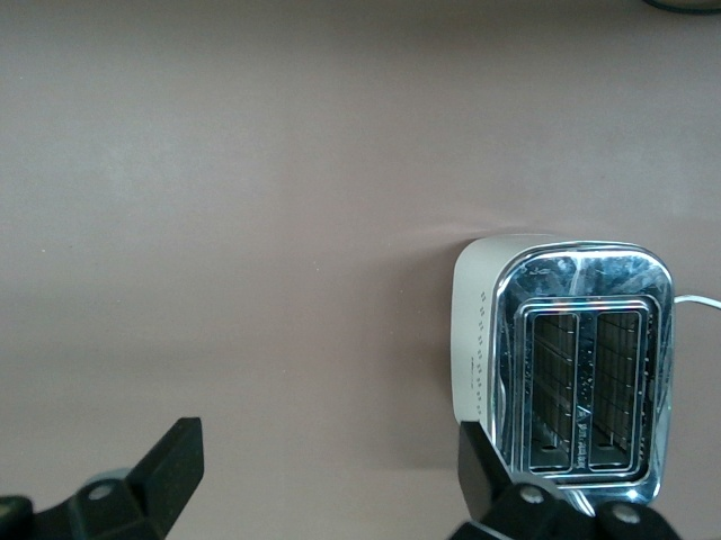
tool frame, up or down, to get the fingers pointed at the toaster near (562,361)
down
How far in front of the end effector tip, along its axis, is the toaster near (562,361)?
approx. 0.206 meters
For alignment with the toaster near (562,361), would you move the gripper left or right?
right
